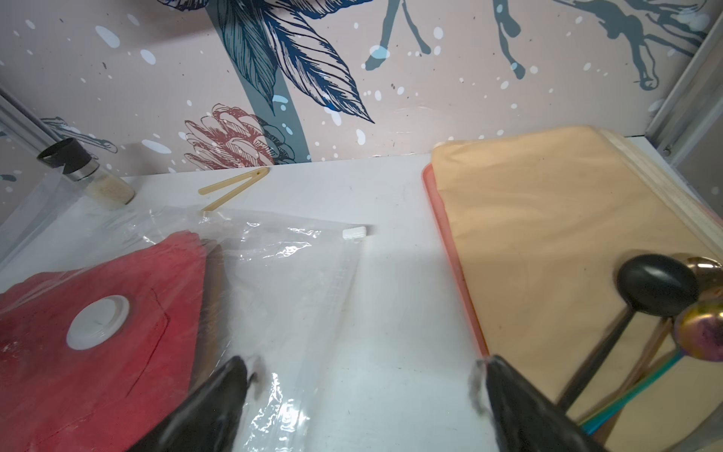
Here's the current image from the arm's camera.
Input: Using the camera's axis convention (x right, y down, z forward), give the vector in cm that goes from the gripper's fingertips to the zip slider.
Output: (-1.1, -3.8, 26.6)
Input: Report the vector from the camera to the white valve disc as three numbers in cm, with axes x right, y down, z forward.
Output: (-27.1, 9.4, 25.8)
